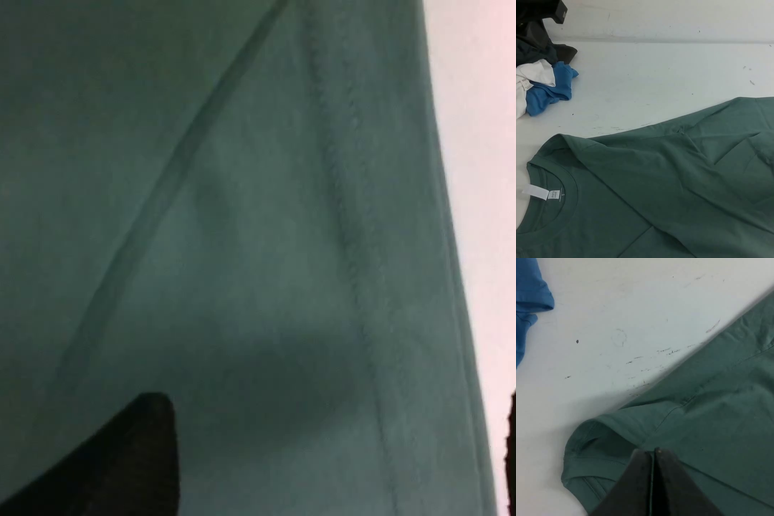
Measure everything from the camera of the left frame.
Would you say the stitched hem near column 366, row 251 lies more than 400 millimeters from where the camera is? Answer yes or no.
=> no
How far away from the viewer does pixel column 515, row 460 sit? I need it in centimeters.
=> I'd estimate 11.0 centimeters.
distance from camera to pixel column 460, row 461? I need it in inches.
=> Pixel column 460, row 461 sits about 6.4 inches away.
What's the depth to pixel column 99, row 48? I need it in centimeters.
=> Pixel column 99, row 48 sits about 13.1 centimeters away.
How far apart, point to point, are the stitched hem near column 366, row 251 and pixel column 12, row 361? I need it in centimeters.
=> Looks like 8.3 centimeters.
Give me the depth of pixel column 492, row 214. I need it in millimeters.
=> Around 141 millimeters.
